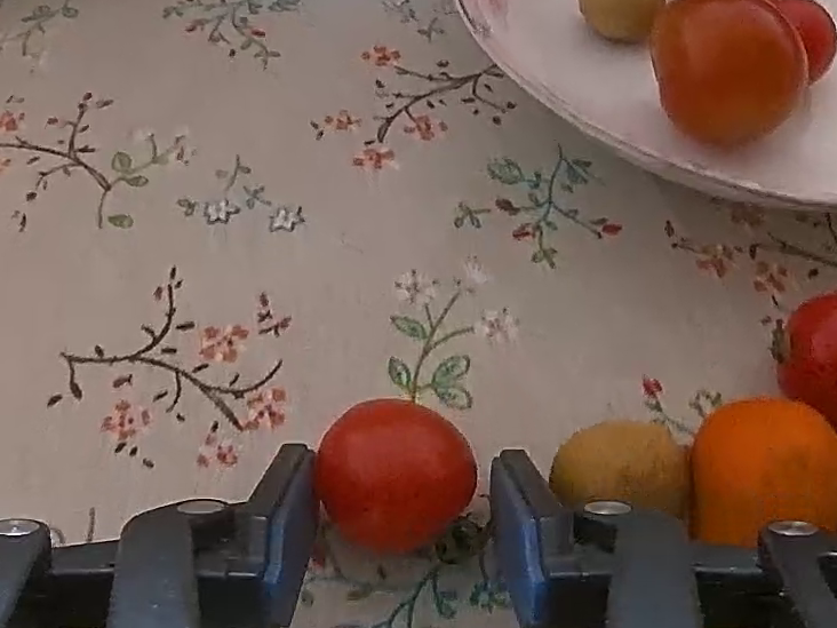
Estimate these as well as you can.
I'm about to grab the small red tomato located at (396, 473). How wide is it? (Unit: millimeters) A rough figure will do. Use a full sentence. The real-world width of the small red tomato located at (396, 473) is close to 28 millimetres.
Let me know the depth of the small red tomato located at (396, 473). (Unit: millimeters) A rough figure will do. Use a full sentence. The small red tomato located at (396, 473) has a depth from the camera of 144 millimetres.
